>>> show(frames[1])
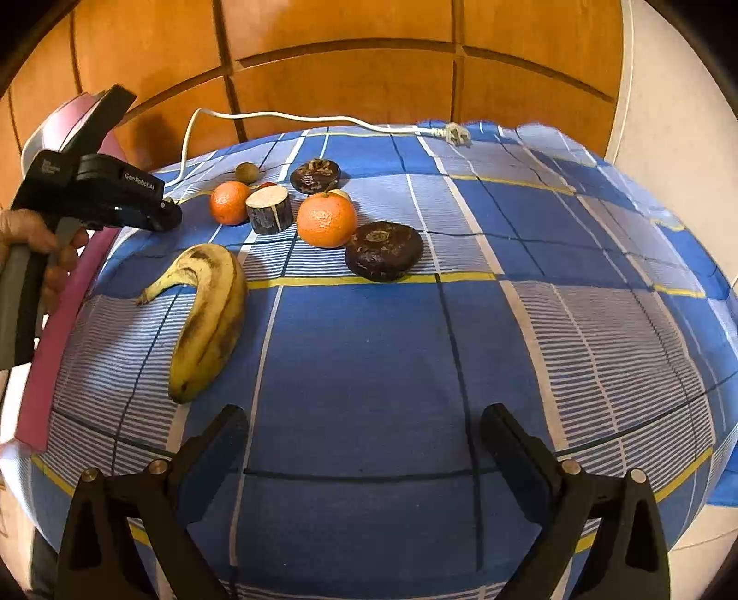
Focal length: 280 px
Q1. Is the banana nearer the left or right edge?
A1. left

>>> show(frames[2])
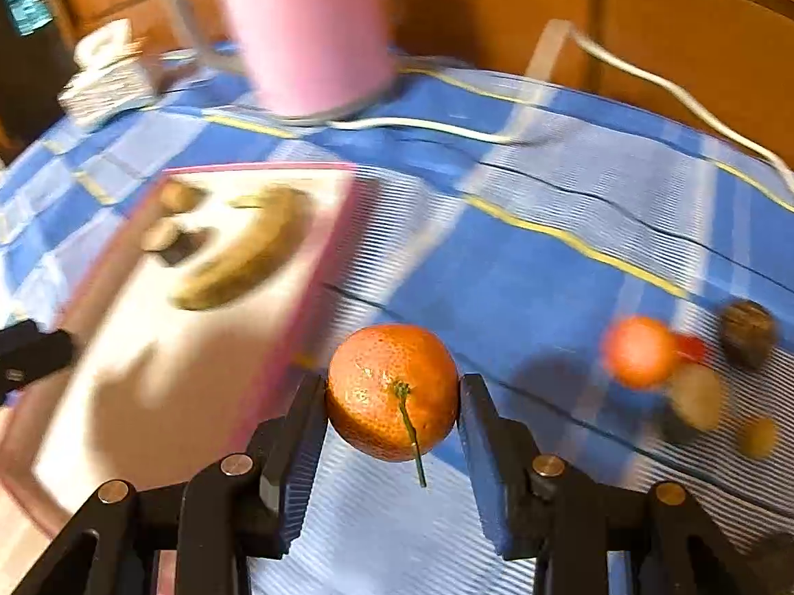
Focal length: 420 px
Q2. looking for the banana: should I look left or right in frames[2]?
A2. left

